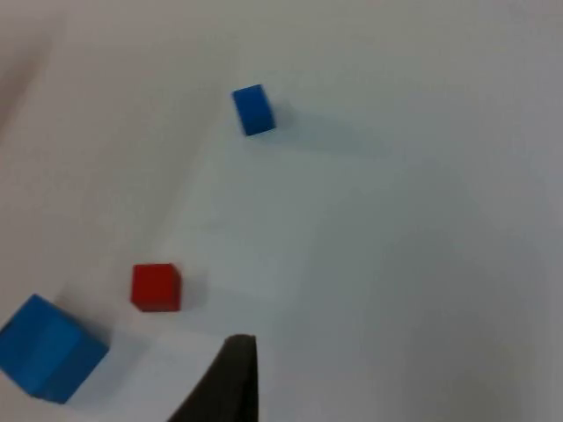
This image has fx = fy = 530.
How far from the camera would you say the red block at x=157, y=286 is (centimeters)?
Close to 38.2 centimeters.
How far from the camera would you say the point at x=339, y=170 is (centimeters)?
Close to 44.5 centimeters.
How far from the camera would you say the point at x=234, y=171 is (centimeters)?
Close to 45.3 centimeters.
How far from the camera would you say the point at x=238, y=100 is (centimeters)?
Close to 44.6 centimeters.
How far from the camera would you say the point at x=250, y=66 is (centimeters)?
Close to 50.2 centimeters.
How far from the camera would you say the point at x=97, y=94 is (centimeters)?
Close to 50.0 centimeters.
